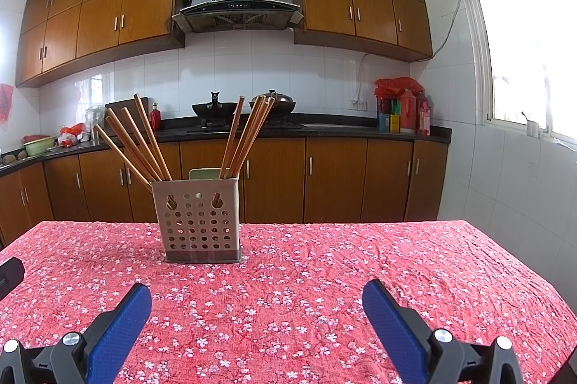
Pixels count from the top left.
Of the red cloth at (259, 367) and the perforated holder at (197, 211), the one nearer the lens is the red cloth.
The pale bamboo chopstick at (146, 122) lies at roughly 11 in from the camera.
